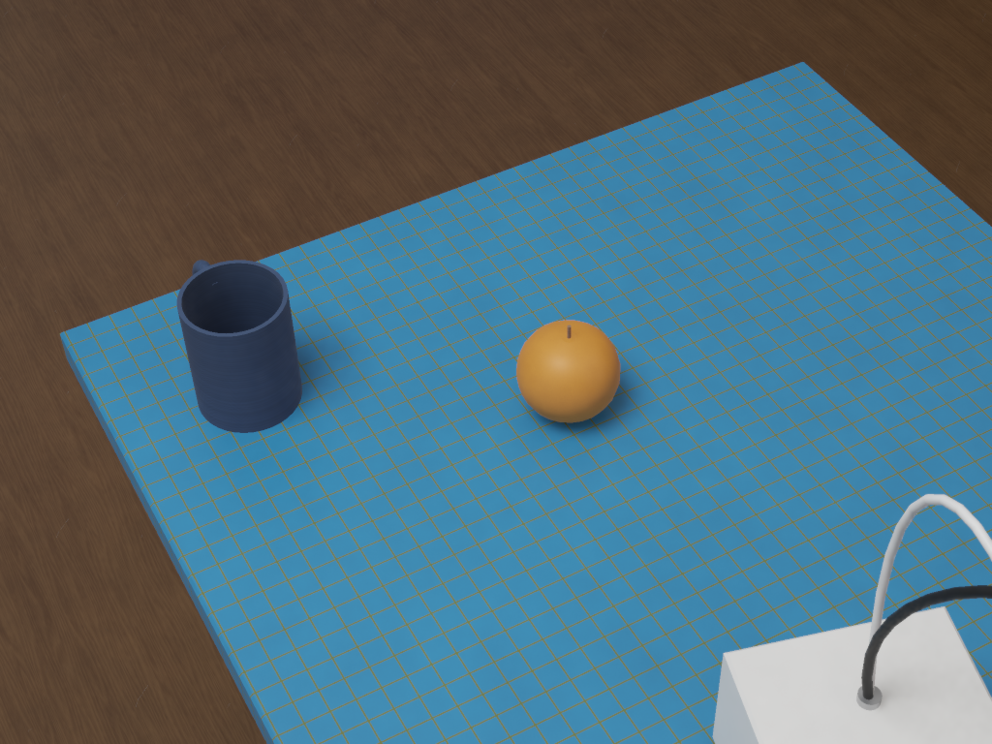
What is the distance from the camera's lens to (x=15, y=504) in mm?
1983

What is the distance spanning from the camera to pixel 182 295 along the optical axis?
3.651 ft

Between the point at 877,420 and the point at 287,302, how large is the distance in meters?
0.398

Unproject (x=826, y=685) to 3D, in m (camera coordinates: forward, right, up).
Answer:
(0.902, 0.174, -0.164)

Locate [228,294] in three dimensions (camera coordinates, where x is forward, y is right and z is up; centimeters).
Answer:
(115.2, -17.9, 5.2)

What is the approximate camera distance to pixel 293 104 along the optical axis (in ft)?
8.184

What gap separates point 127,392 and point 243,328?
3.59 inches

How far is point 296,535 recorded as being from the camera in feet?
3.576

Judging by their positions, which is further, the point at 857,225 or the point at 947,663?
the point at 857,225

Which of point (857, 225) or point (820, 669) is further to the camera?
point (857, 225)

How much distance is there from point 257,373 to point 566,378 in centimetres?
20.0

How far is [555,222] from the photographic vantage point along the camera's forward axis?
129.2 centimetres

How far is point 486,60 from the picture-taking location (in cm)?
255.8

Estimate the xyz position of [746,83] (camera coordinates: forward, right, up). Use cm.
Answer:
(140.6, 20.5, 23.6)

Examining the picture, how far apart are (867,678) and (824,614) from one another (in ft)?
0.549

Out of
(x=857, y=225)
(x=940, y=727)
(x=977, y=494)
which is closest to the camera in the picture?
(x=940, y=727)

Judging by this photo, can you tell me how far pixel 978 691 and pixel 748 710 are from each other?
0.398 ft

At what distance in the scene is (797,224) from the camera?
4.216ft

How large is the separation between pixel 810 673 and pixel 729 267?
418 millimetres

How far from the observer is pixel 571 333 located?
1.120 metres

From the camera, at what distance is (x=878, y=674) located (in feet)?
2.973

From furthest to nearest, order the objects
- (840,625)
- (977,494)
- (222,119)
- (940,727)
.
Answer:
(222,119) → (977,494) → (840,625) → (940,727)
